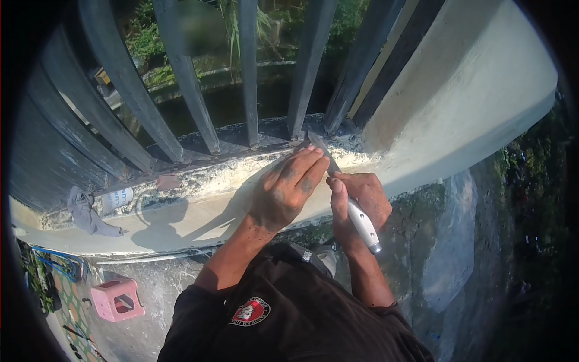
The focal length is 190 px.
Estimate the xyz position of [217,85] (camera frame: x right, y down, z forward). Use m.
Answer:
(-0.604, -0.776, 1.227)

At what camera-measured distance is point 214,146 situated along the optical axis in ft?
0.808

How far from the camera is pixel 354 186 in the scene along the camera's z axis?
214 mm

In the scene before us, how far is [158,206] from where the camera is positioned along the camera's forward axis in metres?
0.258

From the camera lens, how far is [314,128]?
0.311m

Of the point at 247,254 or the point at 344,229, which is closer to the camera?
the point at 344,229

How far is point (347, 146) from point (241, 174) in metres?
0.191

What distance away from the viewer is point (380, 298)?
0.974ft

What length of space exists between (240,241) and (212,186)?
3.98 inches

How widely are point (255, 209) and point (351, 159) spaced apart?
18.4cm

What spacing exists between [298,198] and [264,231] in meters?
0.089

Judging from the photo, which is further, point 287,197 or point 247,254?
point 247,254

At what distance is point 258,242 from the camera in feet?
0.910

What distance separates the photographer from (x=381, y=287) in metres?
0.299

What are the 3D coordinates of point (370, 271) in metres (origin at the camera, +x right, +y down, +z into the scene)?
(0.133, 0.152, 0.278)

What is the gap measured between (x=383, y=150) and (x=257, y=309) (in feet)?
1.088

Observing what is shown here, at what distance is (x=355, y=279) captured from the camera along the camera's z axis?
312 mm

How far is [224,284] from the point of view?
0.296 m

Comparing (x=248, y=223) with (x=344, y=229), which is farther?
(x=248, y=223)

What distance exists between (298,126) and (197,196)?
0.196 metres

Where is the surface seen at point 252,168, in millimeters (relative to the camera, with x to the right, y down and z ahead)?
(-68, -25, 299)
